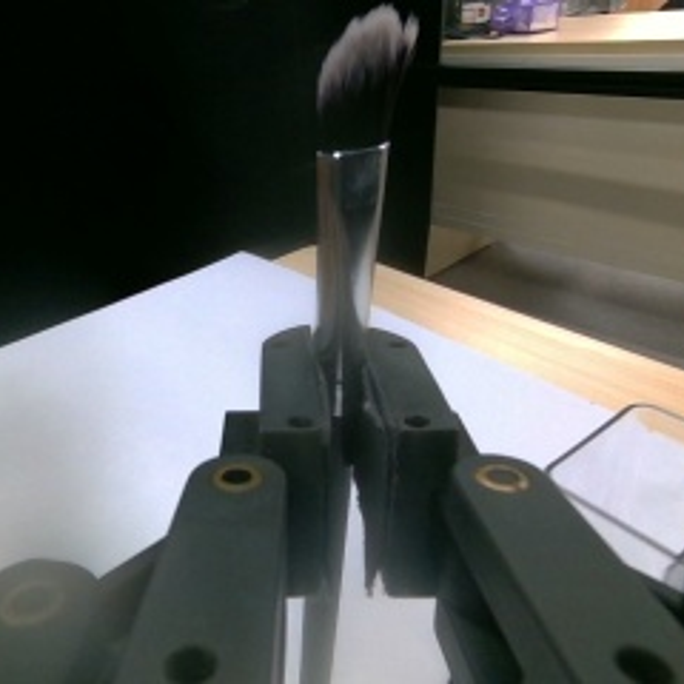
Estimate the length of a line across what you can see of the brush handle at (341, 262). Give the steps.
Actual span: about 3.2 cm
Opposite edges: (330, 382), (353, 152)
Span in the image = sqrt((353 - 330)^2 + (382 - 152)^2) = 231 px
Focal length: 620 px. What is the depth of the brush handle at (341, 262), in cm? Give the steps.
Depth = focal length * actual span / span in the image = 620 * 3.2 / 231 = 8.6 cm
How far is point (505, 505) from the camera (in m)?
0.063
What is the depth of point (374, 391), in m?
0.084
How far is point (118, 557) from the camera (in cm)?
32.2
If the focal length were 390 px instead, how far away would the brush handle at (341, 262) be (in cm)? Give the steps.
Depth = focal length * actual span / span in the image = 390 * 3.2 / 231 = 5.4 cm
